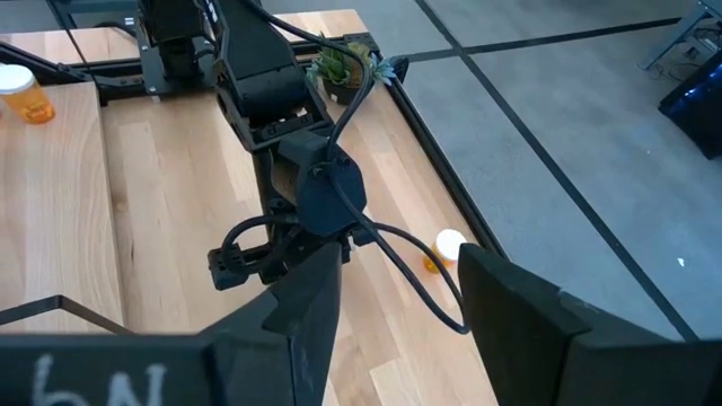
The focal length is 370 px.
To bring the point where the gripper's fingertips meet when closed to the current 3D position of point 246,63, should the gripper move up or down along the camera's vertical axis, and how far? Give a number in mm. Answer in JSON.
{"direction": "up", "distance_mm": 133}

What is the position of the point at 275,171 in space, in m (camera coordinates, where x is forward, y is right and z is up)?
(0.310, -0.073, 0.024)

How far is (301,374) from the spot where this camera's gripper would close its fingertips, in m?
0.046

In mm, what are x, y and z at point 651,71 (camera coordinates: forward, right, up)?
(2790, 2263, 1000)

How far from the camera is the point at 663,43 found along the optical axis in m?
2.828

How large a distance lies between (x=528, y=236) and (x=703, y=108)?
1745 mm

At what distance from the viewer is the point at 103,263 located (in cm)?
41.9

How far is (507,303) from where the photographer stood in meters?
0.075

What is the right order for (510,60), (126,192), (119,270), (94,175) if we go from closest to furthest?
(119,270) → (94,175) → (126,192) → (510,60)

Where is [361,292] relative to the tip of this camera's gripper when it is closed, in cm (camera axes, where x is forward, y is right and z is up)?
(39.8, -1.0, -11.1)

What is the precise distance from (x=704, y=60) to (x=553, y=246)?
254.9 centimetres

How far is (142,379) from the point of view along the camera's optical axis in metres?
0.034

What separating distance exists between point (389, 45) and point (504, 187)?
3.917 ft

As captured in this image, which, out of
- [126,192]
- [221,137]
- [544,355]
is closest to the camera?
[544,355]

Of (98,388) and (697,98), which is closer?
(98,388)

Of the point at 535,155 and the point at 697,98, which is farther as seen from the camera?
the point at 697,98

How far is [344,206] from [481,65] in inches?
95.79

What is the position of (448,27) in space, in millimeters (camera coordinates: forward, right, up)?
(2597, 627, 1242)

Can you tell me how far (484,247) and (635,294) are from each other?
1.590m

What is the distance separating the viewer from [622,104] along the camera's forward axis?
2.481 meters

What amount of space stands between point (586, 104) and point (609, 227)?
96.8 centimetres

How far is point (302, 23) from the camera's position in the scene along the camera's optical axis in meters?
0.801

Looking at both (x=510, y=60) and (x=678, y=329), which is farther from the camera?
(x=510, y=60)

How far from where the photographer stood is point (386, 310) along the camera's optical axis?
0.500m

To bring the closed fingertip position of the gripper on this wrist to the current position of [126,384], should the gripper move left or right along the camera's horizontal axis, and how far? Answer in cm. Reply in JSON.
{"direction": "left", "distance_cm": 3.3}

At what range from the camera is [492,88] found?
2.296 metres

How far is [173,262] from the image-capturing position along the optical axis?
1.572ft
